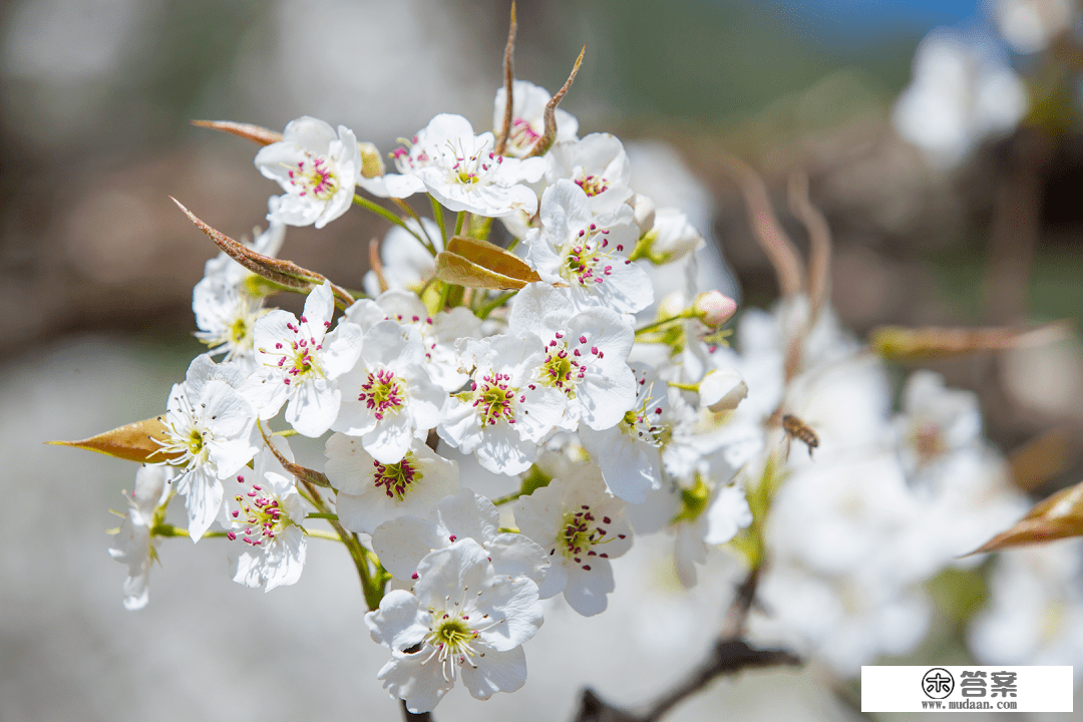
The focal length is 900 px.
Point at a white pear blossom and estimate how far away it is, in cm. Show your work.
Position in the image: (207, 437)
Edges: (199, 539), (214, 364)
Span in pixels = sqrt((214 - 199)**2 + (539 - 364)**2) = 176 px
Physical span ~ 2.9 cm
Distance from the camera = focal length * physical span / span in pixels = 900 * 2.9 / 176 = 14.8 cm
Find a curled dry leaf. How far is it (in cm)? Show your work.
Position in the image: (960, 340)
Edges: (868, 344), (1070, 331)
Span in pixels = sqrt((1070 - 868)**2 + (344 - 331)**2) = 202 px
Physical span ~ 5.0 cm
Distance from the camera = focal length * physical span / span in pixels = 900 * 5.0 / 202 = 22.3 cm
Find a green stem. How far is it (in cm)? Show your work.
Position in the image: (352, 548)
Edges: (299, 476), (379, 605)
Span in pixels = sqrt((379 - 299)**2 + (605 - 476)**2) = 152 px
Physical span ~ 2.6 cm
Distance from the camera = focal length * physical span / span in pixels = 900 * 2.6 / 152 = 15.4 cm
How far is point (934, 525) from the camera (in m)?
0.289
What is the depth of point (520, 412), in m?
0.151
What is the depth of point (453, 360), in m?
0.155
